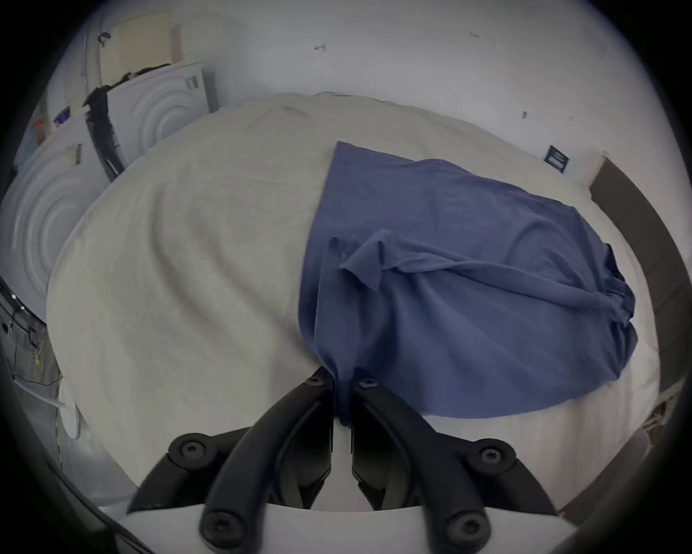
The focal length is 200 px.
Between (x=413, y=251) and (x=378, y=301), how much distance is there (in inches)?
2.44

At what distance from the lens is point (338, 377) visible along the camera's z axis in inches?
4.10

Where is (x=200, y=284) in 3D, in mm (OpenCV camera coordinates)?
(-136, 6, 161)

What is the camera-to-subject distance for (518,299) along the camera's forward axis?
177mm

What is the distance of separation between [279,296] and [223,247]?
9.0cm

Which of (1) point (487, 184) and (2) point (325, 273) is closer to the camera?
(2) point (325, 273)

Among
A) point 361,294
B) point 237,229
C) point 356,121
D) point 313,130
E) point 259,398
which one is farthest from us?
point 356,121

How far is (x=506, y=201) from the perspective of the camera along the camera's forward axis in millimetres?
262

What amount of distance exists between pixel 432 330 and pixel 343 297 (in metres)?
0.08

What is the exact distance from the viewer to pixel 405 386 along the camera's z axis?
5.48 inches

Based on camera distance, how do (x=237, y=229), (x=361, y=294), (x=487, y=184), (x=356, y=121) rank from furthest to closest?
(x=356, y=121) → (x=487, y=184) → (x=237, y=229) → (x=361, y=294)

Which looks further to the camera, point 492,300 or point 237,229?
point 237,229

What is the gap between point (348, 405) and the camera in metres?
0.09

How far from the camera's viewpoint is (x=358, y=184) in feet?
0.83

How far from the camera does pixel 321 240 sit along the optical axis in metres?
0.20

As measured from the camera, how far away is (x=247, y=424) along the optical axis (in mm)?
106

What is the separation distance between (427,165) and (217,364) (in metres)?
0.38

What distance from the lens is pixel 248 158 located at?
303mm

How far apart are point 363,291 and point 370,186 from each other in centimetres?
15.7

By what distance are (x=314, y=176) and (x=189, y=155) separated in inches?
15.86

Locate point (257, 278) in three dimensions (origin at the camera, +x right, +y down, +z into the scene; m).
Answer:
(-0.077, 0.000, 0.168)

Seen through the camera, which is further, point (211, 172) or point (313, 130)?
point (313, 130)

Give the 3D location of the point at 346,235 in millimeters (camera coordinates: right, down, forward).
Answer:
(0, -43, 202)
